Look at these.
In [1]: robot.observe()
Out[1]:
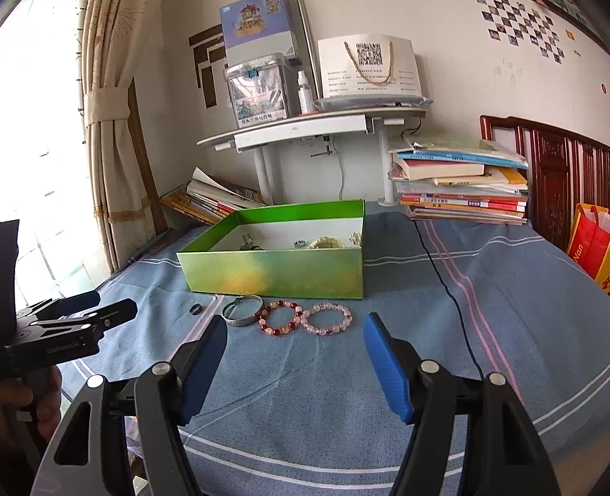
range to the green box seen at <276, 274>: 13 inches
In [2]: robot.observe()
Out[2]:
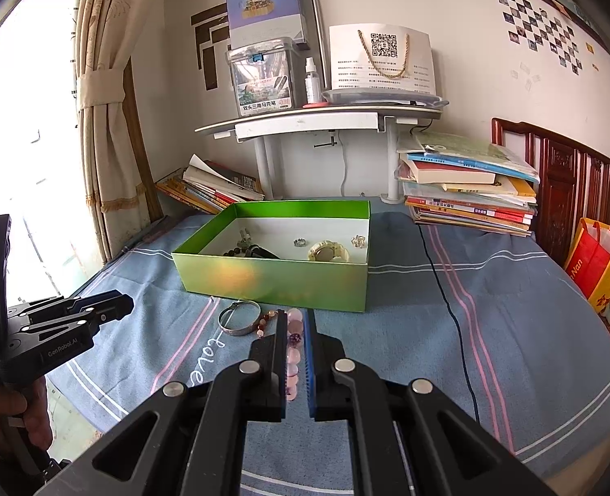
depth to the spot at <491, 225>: 16 inches
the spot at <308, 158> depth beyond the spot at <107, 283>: 11 inches
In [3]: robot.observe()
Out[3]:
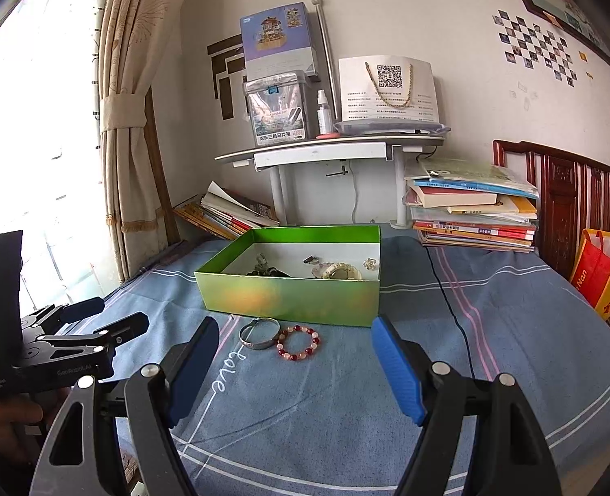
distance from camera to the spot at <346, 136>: 18 inches
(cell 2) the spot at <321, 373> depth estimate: 3 inches
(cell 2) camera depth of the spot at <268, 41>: 16 inches
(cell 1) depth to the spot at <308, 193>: 30 inches
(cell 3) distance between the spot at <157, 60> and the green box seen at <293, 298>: 27 inches
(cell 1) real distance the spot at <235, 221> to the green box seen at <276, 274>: 10 inches
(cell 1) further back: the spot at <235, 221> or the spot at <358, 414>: the spot at <235, 221>
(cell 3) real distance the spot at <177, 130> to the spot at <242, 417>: 32 inches
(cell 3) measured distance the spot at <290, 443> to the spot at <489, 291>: 14 inches
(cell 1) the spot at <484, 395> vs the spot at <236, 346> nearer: the spot at <484, 395>
